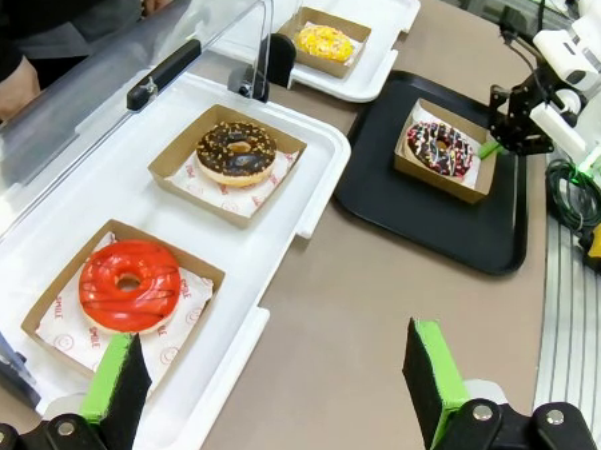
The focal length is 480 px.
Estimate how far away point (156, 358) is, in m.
0.400
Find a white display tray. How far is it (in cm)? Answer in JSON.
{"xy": [111, 186], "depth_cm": 53.2}
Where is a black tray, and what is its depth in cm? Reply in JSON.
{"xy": [481, 235], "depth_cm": 55.0}
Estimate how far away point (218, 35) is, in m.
0.416
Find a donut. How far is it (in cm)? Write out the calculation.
Position in the image: (131, 277)
Edge pixels: (79, 287), (180, 287)
Size in pixels = 180 - 79 = 101 px
Actual size ≈ 9.2 cm
Depth = focal length * actual size / size in pixels = 480 * 9.2 / 101 = 43.7 cm
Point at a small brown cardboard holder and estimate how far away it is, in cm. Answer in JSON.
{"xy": [408, 163], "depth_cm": 58.8}
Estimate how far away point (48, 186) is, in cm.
28.9
